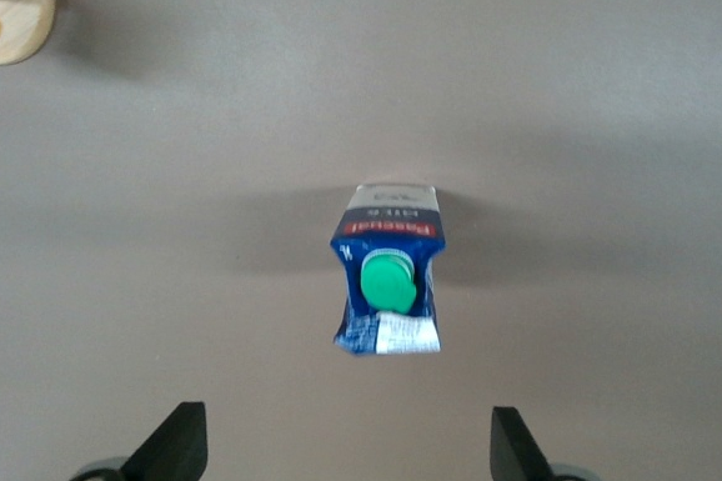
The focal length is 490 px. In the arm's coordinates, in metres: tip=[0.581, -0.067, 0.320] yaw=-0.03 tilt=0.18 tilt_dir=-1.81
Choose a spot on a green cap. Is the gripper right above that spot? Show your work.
Green cap: at (385, 281)
Spot straight below the gripper: (370, 299)
Error right in the picture ≈ 0.010 m
Error up in the picture ≈ 0.011 m
Picture right, in the arm's axes = (cos(yaw), sin(yaw)) = (cos(-0.03), sin(-0.03)) = (1.000, -0.030)
Picture up, in the arm's axes = (-sin(yaw), cos(yaw)) = (0.030, 1.000)
Move = error right * picture right + error up * picture up = 0.010 * (1.000, -0.030) + 0.011 * (0.030, 1.000) = (0.010, 0.011) m
Goal = tip + move = (0.581, -0.067) + (0.010, 0.011) = (0.591, -0.056) m
Distance to move = sqrt(0.010^2 + 0.011^2) = 0.015 m
Lined up (within 0.02 m)? 0.015 < 0.02, so yes
